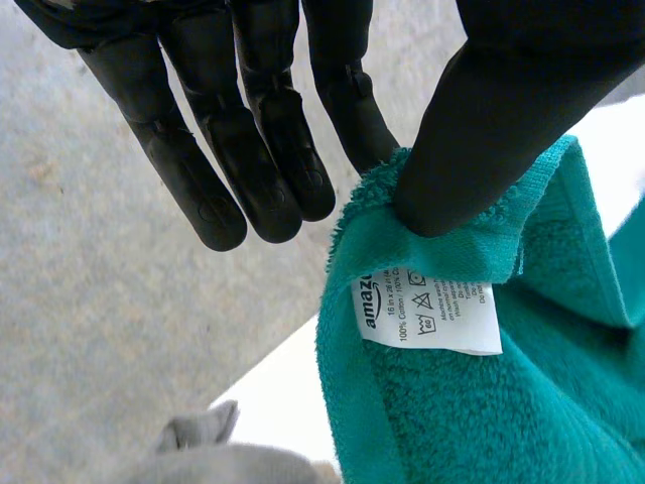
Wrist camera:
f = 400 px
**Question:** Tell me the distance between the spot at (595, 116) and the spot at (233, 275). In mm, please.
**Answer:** 772

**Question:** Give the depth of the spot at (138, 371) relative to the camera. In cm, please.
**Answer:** 56.2

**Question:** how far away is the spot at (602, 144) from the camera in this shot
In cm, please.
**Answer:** 66.9

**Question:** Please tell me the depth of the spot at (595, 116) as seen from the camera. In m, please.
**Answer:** 0.789

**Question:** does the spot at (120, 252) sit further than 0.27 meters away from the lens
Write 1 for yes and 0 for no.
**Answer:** 1

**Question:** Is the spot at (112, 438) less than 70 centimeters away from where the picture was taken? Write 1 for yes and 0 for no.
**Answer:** 1

